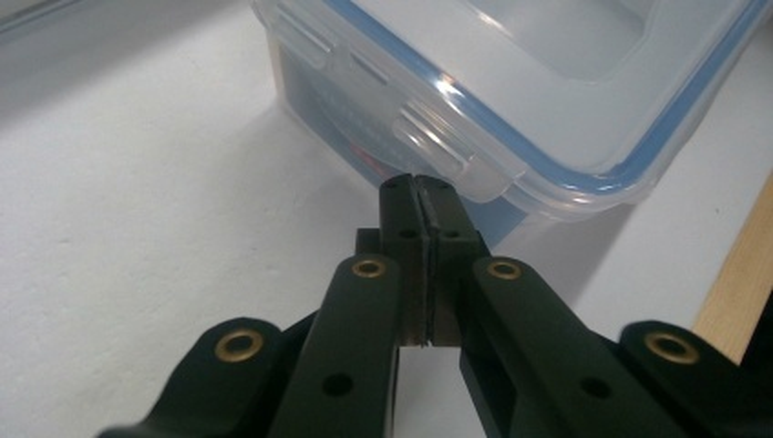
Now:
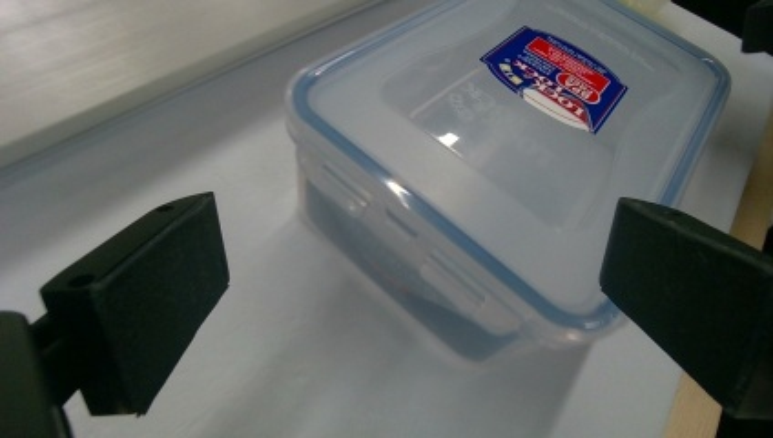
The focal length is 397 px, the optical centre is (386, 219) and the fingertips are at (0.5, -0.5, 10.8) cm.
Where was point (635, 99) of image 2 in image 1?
out of view
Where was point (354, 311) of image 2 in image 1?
[337, 204]
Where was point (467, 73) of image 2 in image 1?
out of view
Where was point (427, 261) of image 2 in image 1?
[400, 115]
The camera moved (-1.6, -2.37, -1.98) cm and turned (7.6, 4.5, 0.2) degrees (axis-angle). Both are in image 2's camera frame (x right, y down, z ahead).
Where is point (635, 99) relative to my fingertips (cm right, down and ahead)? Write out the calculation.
Match in image 1: out of view, so can't triangulate
Estimated depth ≈ 16.6 cm
Right of the camera = (x − centre x) × depth ÷ focal length = (635 − 386) × 16.6 ÷ 397 = 10.4 cm
Down from the camera = (y − centre y) × depth ÷ focal length = (99 − 219) × 16.6 ÷ 397 = -5.0 cm
Offset = (right, down, depth) − fingertips = (10.4, -5.0, 16.6) − (0.5, -0.5, 10.8) = (9.9, -4.5, 5.8) cm
Between the fingers? no
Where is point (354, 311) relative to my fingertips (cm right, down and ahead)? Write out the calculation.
Match in image 1: (337, 204)
Lens distortion: small
Corrected for the turn = (337, 204) rotated by (-7.6, -4.5, -0.2) degrees = (305, 257)
Parallax in y = 257 − 311 = -54 px
Pixels from centre = 257 − 219 = 38 px
Depth = (focal length × move down − pixels from centre × move ahead) ÷ parallax = (397 × (-2.37) − 38 × (-1.98)) ÷ (-54) = (-940.89 − (-75.24)) ÷ (-54) = -865.65 ÷ (-54) = 16.0 cm
Right of the camera = (x − centre x) × depth ÷ focal length = (354 − 386) × 16.0 ÷ 397 = -1.3 cm
Down from the camera = (y − centre y) × depth ÷ focal length = (311 − 219) × 16.0 ÷ 397 = 3.7 cm
Offset = (right, down, depth) − fingertips = (-1.3, 3.7, 16.0) − (0.5, -0.5, 10.8) = (-1.8, 4.2, 5.2) cm
Between the fingers? no
